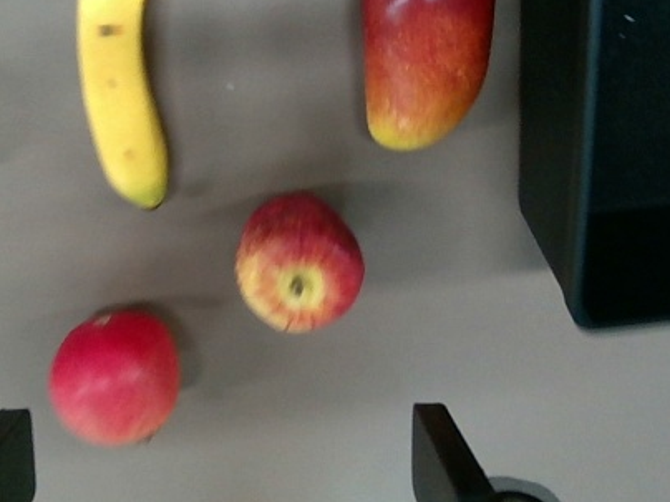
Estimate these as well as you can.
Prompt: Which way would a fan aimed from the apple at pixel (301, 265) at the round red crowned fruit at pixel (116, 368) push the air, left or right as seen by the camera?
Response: Left

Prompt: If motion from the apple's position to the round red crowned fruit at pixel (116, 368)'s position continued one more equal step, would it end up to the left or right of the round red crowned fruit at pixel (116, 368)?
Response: Left

